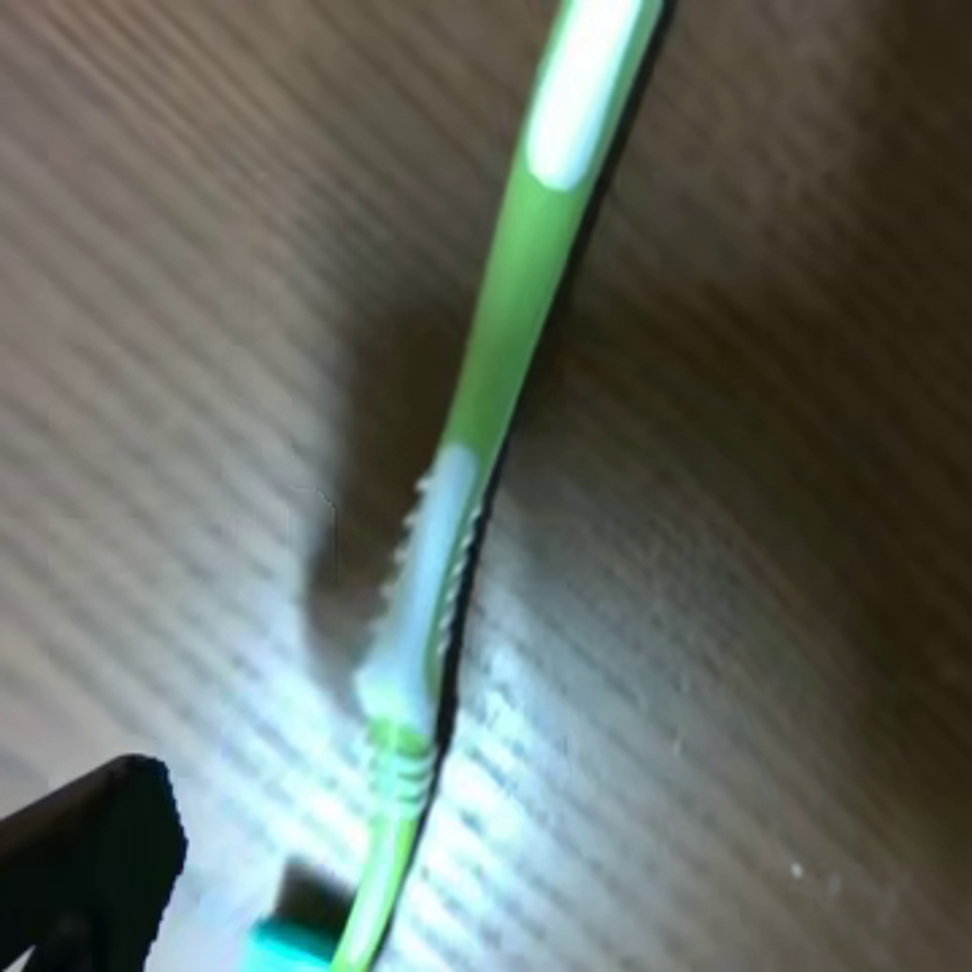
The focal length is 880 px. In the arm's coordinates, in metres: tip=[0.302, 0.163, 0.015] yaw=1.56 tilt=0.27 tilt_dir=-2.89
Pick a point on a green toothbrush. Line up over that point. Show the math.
Green toothbrush: at (576, 95)
Where the gripper would land: (581, 699)
Error right in the image ~ -0.001 m
Error up in the image ~ 0.075 m
Image right, in the arm's axes = (cos(yaw), sin(yaw)) = (cos(1.56), sin(1.56)) = (0.011, 1.000)
Image up, in the arm's axes = (-sin(yaw), cos(yaw)) = (-1.000, 0.011)
Move = error right * image right + error up * image up = -0.001 * (0.011, 1.000) + 0.075 * (-1.000, 0.011) = (-0.075, 0.000) m
Target = tip + move = (0.302, 0.163) + (-0.075, 0.000) = (0.227, 0.163) m
Distance to move = sqrt((-0.075)**2 + 0.000**2) = 0.075 m
Lined up already (within 0.02 m)? 0.075 >= 0.02, so no
